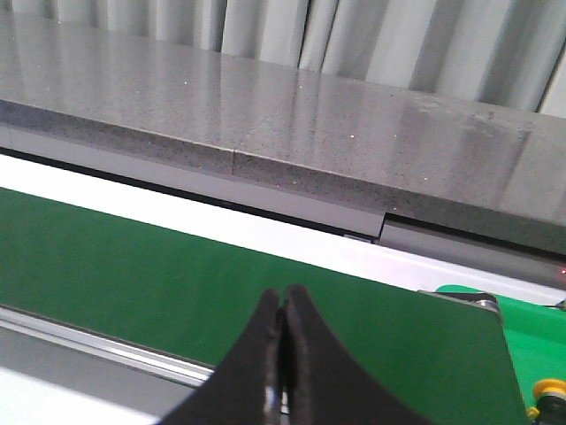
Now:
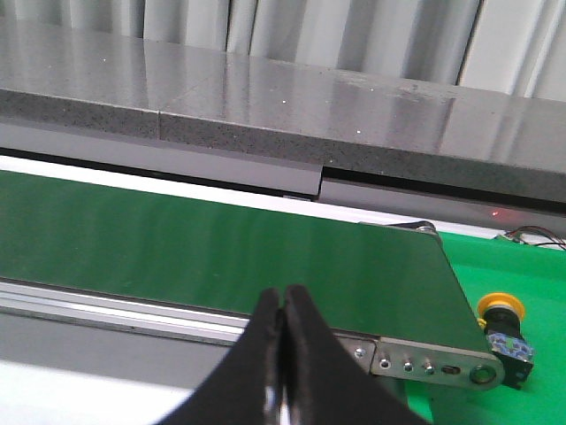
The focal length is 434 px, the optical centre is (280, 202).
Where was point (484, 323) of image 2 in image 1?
[536, 412]
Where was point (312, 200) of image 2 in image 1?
[373, 241]
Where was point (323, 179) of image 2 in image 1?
[385, 222]
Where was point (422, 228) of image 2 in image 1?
[483, 303]
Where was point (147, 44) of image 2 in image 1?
[224, 62]
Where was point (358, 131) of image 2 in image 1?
[425, 178]
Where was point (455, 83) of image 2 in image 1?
[537, 110]
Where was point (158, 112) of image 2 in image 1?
[233, 151]
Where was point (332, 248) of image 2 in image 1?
[390, 321]
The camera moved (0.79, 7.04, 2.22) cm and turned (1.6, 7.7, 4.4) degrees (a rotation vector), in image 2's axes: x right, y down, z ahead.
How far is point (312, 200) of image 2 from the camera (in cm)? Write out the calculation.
In image 1: (373, 241)
Lens distortion: small
Without the rotation = (373, 241) rotated by (-1.6, -7.7, -4.4) degrees = (317, 247)
Disparity in y = 247 - 200 = 47 px
Pixels from centre = 247 - 202 = 45 px
Depth = (focal length * move down - pixels from centre * move ahead) / disparity = (434 * 7.04 - 45 * 2.22) / 47 = (3055.36 - 99.9) / 47 = 2955.46 / 47 = 62.9 cm
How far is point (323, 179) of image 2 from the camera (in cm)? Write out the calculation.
In image 1: (385, 222)
Lens distortion: small
Without the rotation = (385, 222) rotated by (-1.6, -7.7, -4.4) degrees = (327, 228)
Disparity in y = 228 - 179 = 49 px
Pixels from centre = 228 - 202 = 26 px
Depth = (focal length * move down - pixels from centre * move ahead) / disparity = (434 * 7.04 - 26 * 2.22) / 49 = (3055.36 - 57.72) / 49 = 2997.64 / 49 = 61.2 cm
